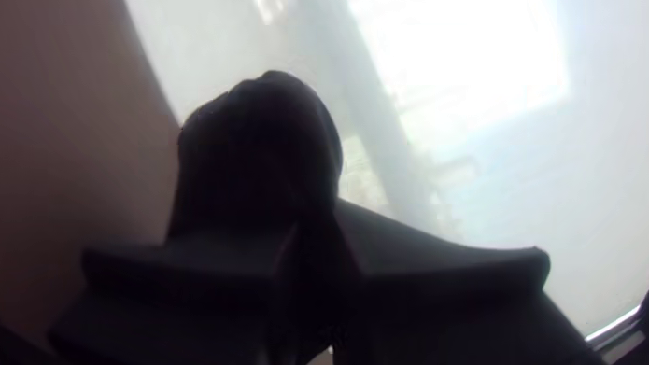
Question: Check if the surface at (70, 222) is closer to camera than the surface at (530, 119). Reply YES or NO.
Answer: YES

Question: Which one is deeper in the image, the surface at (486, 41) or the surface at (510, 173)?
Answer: The surface at (510, 173)

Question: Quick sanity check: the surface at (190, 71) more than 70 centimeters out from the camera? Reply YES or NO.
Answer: NO

